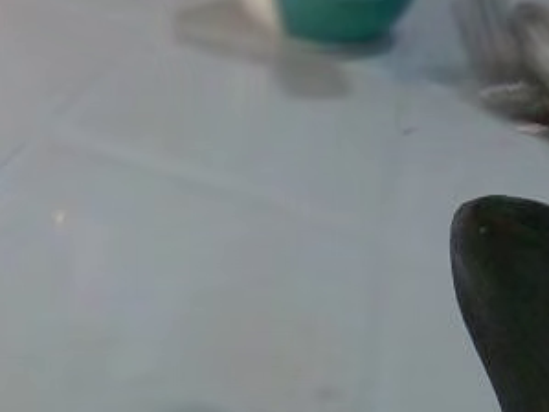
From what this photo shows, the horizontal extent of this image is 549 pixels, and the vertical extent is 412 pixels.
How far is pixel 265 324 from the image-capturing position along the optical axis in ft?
0.551

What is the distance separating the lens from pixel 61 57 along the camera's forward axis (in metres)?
0.273

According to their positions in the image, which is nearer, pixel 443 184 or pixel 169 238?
pixel 169 238

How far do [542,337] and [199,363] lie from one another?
0.281ft

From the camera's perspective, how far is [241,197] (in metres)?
0.208

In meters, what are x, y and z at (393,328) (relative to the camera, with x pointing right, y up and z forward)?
(0.026, -0.027, 0.172)

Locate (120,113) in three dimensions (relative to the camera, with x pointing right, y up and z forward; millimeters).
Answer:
(-50, 31, 241)

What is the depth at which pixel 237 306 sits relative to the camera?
0.171 m

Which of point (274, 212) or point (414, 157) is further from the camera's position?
point (414, 157)

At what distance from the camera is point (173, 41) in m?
0.297

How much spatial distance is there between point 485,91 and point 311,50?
0.067 meters

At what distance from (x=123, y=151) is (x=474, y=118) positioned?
120 mm

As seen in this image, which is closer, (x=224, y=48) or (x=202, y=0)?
(x=224, y=48)

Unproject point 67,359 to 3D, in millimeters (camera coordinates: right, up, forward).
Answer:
(-42, -32, 151)

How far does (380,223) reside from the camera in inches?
8.09

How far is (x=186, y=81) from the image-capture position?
267 mm

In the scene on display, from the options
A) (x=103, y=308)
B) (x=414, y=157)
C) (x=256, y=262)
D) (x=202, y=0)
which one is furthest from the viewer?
(x=202, y=0)

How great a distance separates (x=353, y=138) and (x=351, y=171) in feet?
0.069

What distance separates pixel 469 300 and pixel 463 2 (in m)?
0.288

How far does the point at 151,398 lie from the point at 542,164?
0.490 ft

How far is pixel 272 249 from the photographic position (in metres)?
0.191

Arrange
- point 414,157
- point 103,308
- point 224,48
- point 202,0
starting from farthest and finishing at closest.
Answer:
point 202,0, point 224,48, point 414,157, point 103,308

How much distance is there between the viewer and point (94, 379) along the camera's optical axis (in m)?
0.148
